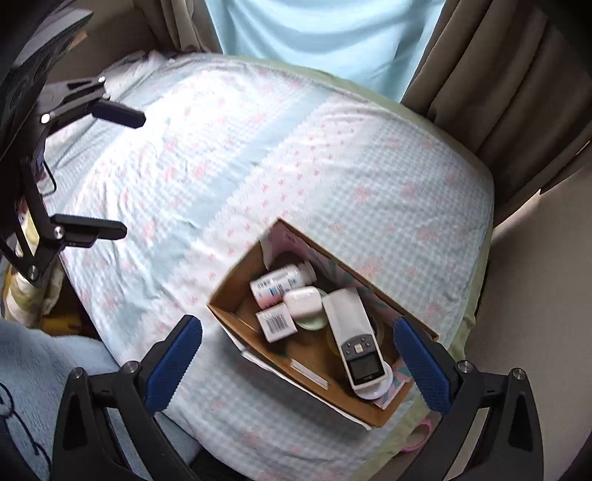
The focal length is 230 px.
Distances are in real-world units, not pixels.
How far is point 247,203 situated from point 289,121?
10.53 inches

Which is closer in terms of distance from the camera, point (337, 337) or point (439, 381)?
point (439, 381)

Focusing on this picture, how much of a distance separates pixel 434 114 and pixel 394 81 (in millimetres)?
269

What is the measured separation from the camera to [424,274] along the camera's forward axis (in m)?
0.401

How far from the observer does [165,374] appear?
7.2 centimetres

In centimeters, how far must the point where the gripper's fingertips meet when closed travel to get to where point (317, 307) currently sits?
21.3

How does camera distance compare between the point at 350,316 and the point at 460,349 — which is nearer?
the point at 350,316

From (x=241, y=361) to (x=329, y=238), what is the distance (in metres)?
0.277

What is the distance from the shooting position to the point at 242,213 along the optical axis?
451 mm

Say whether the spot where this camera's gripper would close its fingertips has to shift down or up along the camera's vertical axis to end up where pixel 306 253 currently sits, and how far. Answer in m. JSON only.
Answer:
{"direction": "up", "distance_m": 0.035}

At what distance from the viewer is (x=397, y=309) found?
0.295m

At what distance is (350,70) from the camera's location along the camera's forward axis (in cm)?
72.8

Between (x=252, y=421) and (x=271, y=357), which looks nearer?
(x=271, y=357)

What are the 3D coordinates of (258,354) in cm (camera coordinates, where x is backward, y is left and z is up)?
(-28.1, 5.1, -13.7)

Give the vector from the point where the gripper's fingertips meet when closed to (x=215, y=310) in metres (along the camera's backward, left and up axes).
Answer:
(-0.163, 0.113, -0.044)

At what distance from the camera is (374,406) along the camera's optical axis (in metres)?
0.283

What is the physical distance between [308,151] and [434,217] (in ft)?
1.081

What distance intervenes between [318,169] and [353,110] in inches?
10.16

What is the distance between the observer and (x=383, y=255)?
41.6 centimetres

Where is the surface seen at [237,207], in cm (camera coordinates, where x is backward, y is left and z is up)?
(-45.6, 12.2, 9.5)

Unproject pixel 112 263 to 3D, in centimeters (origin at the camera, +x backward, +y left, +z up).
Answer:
(-40.7, 43.5, -2.7)

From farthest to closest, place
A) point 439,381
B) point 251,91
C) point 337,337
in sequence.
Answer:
point 251,91 > point 337,337 > point 439,381

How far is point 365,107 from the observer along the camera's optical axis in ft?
1.773

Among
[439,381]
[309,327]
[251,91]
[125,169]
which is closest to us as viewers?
[439,381]

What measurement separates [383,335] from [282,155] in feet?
1.418

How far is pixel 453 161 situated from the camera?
0.489 metres

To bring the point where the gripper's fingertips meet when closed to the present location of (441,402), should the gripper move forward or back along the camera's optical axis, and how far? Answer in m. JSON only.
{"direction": "back", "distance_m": 0.071}
